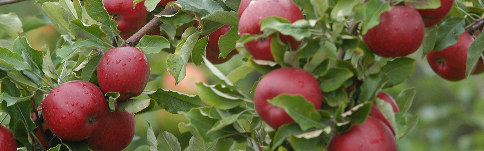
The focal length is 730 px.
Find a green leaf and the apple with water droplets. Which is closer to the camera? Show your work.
Green leaf: pixel (174, 100), depth ~ 94.7 cm
Apple with water droplets: pixel (74, 110), depth ~ 85.4 cm
Depths: 85.4 < 94.7
Closer: apple with water droplets
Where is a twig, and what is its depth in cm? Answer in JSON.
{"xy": [149, 26], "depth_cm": 96.6}
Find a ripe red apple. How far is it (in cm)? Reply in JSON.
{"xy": [286, 87], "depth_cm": 71.1}
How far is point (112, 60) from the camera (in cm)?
87.8
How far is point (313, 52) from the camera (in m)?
0.738
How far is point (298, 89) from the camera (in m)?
0.709
